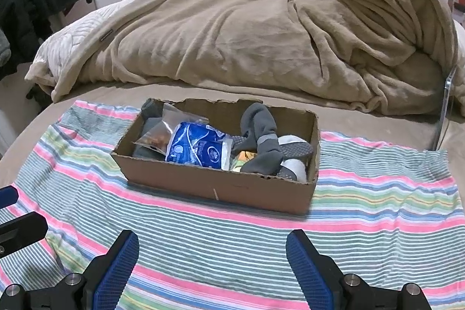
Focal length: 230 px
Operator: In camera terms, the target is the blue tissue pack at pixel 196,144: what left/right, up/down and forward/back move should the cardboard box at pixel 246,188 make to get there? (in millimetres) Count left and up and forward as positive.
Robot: [53, 48, 20]
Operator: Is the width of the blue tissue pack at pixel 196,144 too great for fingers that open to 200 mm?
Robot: No.
